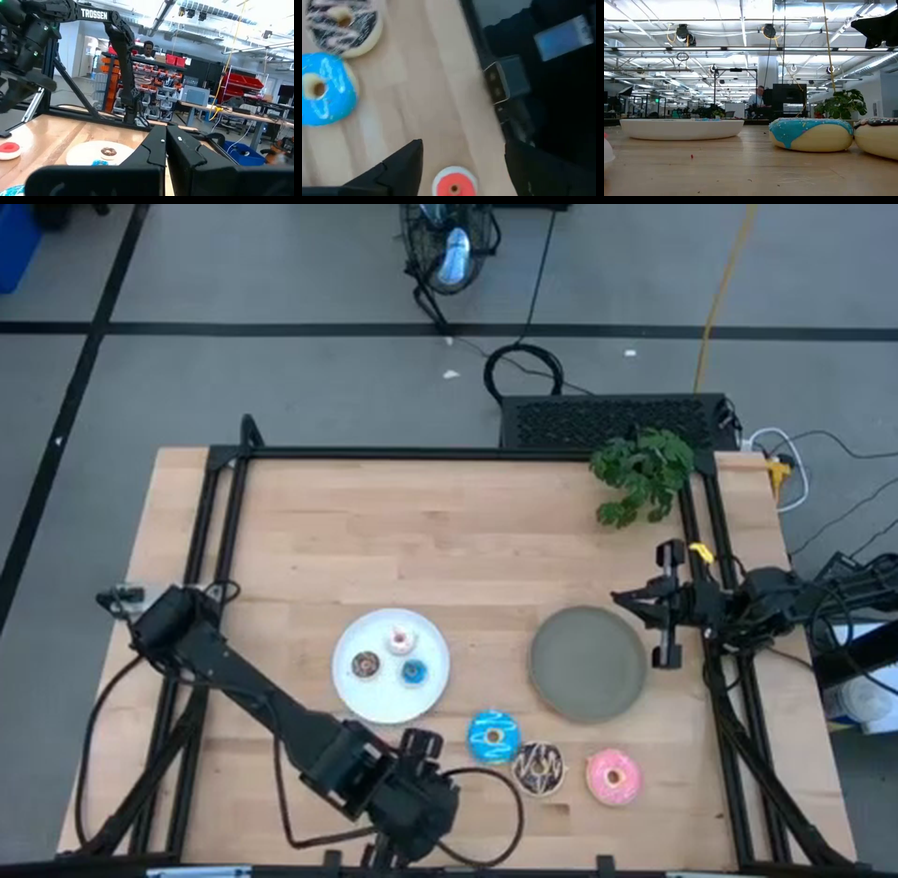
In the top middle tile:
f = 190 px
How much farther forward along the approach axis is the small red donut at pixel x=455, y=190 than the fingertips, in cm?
Around 6.7cm to go.

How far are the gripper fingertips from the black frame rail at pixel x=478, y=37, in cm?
It measures 17.9cm.

